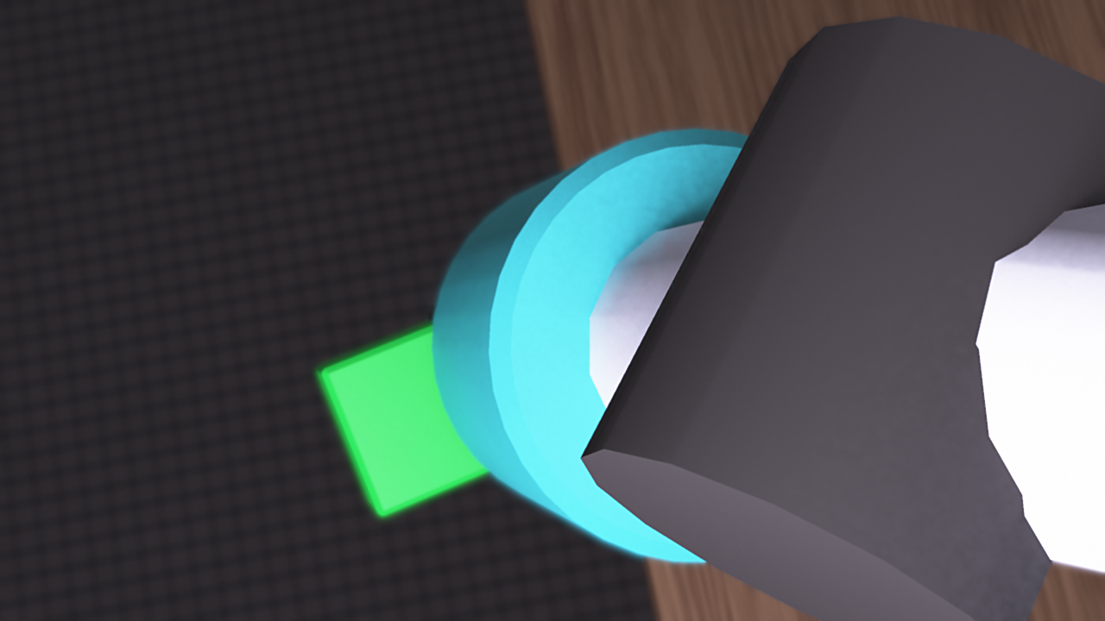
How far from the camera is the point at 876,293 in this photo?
157mm

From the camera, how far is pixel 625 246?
248 millimetres

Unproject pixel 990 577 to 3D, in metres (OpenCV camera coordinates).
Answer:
(0.044, 0.027, 0.155)

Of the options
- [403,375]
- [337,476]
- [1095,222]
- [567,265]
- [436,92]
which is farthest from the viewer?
[436,92]

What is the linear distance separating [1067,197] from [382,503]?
0.611ft

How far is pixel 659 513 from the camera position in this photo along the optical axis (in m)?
0.186

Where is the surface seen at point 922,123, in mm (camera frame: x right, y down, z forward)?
(40, -20, 164)

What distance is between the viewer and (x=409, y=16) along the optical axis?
1.494m

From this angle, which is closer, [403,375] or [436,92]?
[403,375]

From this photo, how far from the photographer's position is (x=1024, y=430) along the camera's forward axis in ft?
0.503

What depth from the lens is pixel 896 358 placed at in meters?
0.155

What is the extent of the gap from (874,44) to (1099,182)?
0.095 feet

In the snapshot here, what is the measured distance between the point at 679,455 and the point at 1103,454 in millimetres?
41

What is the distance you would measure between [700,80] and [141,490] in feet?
2.776

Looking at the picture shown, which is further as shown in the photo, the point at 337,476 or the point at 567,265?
the point at 337,476

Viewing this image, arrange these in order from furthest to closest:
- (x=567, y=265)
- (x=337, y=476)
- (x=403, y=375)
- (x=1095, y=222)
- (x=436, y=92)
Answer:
(x=436, y=92)
(x=337, y=476)
(x=403, y=375)
(x=567, y=265)
(x=1095, y=222)

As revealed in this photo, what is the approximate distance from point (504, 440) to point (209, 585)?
1.142 m

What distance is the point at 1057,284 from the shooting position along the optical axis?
15.4cm

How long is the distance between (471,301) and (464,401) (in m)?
0.023

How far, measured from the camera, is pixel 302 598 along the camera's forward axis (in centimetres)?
133.3

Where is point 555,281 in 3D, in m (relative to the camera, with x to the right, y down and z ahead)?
(0.000, -0.005, 0.246)

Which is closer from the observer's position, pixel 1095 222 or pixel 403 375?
pixel 1095 222

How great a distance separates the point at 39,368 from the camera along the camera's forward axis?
139.3 cm
